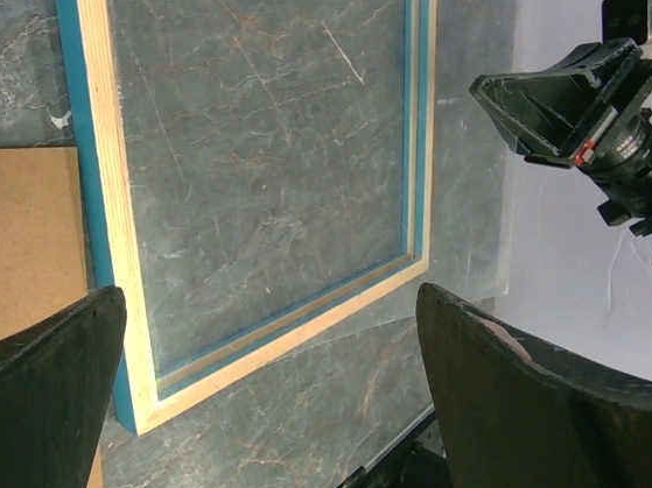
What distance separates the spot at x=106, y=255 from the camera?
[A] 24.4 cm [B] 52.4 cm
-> [A] 24.4 cm
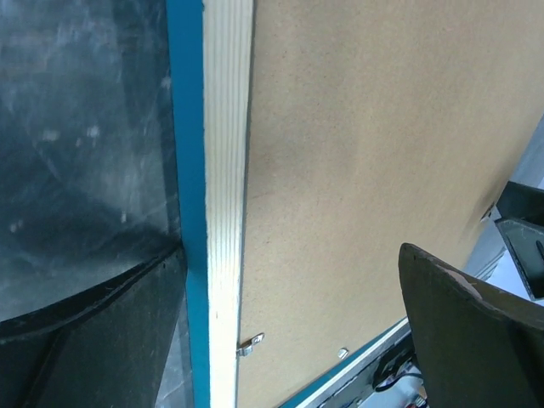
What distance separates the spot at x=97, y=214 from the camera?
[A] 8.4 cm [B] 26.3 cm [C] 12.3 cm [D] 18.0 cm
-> [C] 12.3 cm
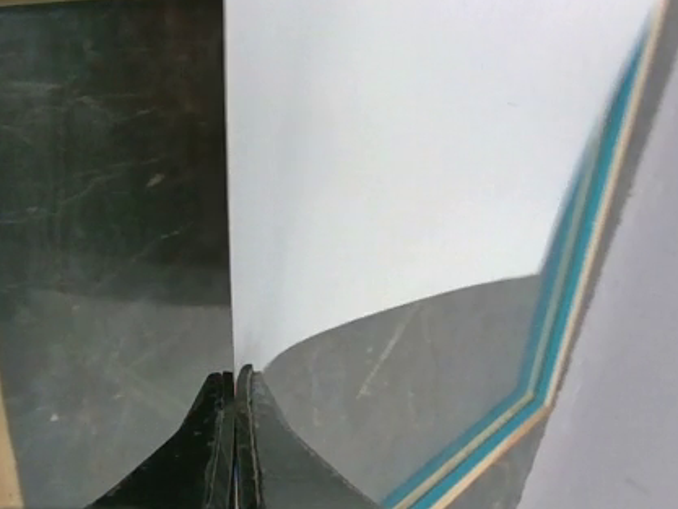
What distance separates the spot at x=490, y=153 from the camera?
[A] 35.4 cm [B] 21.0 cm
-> [A] 35.4 cm
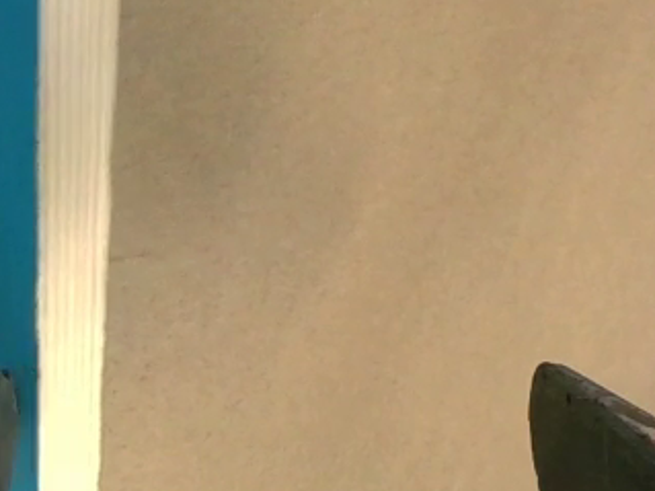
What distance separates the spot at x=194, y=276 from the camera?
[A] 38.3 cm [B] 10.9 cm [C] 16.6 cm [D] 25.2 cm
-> [C] 16.6 cm
